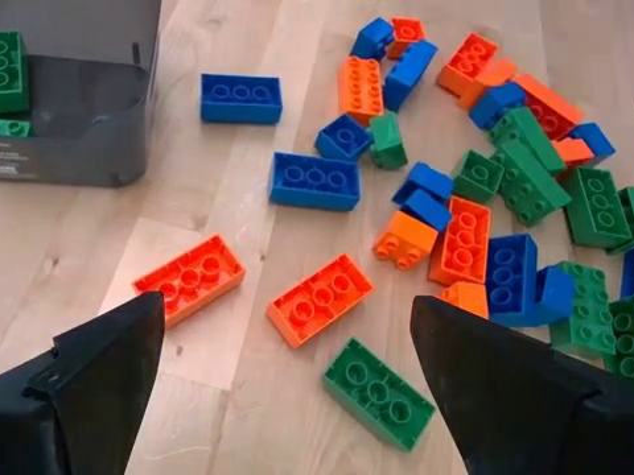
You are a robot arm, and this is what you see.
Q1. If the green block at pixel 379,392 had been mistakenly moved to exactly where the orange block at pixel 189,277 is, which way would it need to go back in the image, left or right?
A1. right

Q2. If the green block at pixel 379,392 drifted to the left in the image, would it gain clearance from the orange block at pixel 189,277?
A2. no

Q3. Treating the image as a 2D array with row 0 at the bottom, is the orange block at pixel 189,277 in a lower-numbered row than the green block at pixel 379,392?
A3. no

